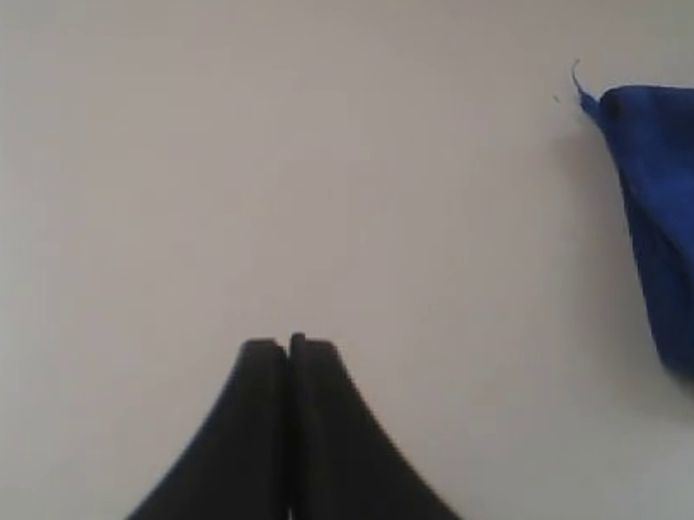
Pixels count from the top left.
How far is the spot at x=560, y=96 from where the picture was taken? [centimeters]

41.8 cm

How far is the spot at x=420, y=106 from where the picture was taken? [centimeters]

39.6 cm

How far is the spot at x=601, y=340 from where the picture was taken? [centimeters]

31.5 cm

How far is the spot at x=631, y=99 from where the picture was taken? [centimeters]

38.7 cm

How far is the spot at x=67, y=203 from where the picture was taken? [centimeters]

31.9 cm

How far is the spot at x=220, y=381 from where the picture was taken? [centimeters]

27.7 cm

